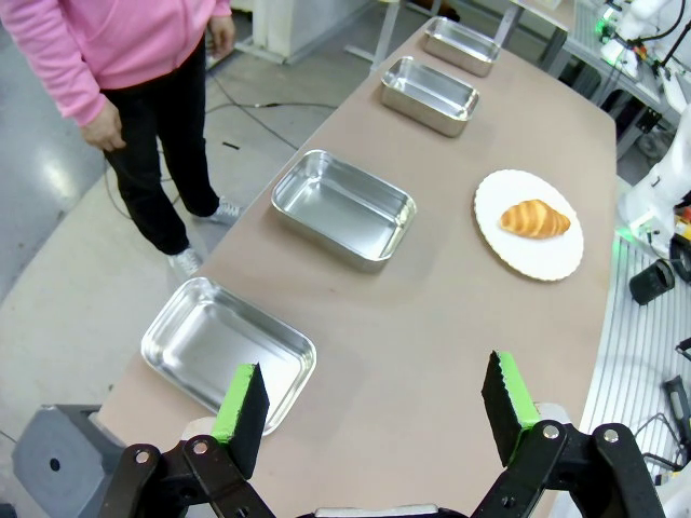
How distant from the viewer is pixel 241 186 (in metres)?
1.682

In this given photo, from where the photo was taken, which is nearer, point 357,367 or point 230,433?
point 230,433

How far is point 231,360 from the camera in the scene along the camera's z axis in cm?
46.4

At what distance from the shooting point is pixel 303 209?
57.4cm

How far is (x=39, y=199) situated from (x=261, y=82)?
53.18 inches

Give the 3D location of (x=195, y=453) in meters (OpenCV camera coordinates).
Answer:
(-0.040, 0.050, 0.091)

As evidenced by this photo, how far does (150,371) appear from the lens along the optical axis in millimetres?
441

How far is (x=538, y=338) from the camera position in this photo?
1.781ft

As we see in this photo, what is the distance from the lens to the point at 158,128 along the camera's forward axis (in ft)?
3.328

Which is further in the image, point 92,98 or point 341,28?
point 341,28

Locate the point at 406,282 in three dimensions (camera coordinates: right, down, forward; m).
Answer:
(0.087, 0.025, 0.552)

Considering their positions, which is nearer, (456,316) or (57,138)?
(456,316)

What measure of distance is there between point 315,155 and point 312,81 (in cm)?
172.1

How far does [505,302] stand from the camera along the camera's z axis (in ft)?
1.841

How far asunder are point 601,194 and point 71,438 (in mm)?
1355

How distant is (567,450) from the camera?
8.8 centimetres

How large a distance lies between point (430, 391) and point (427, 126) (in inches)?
19.10

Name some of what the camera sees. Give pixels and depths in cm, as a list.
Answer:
- bread (534, 220): 59.0 cm
- end container (229, 351): 46.9 cm
